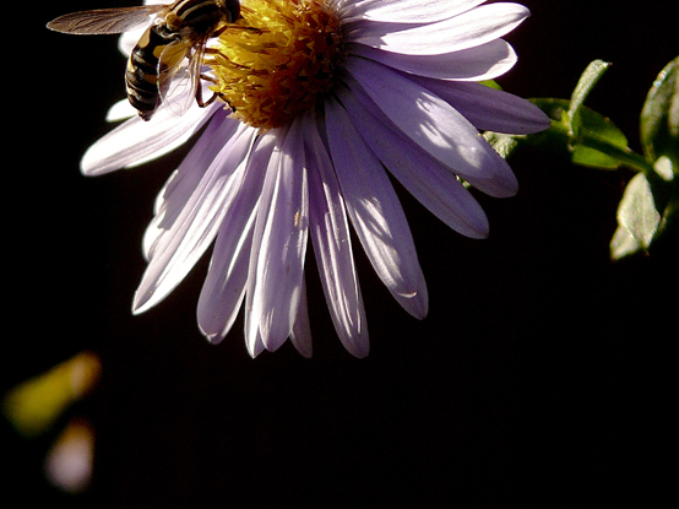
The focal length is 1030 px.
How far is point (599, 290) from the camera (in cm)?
10.3
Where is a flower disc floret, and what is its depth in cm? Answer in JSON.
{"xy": [278, 54], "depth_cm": 8.0}
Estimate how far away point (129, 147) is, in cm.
8.4
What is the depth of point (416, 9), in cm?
7.2
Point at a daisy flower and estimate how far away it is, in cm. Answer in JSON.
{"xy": [331, 69], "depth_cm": 8.0}
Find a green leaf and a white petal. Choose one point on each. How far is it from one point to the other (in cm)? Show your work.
Green leaf: at (668, 112), depth ~ 7.2 cm
White petal: at (332, 244), depth ~ 7.5 cm
Offset across the image ~ 2.6 cm
Depth offset = 7.5 - 7.2 = 0.3 cm
Total distance = sqrt(offset across the image**2 + depth offset**2) = sqrt(2.6**2 + 0.3**2) = 2.6 cm
